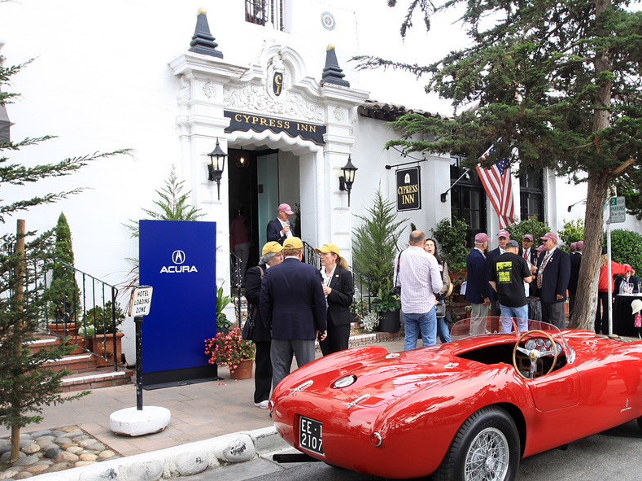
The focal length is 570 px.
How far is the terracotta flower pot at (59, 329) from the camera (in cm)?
788.3
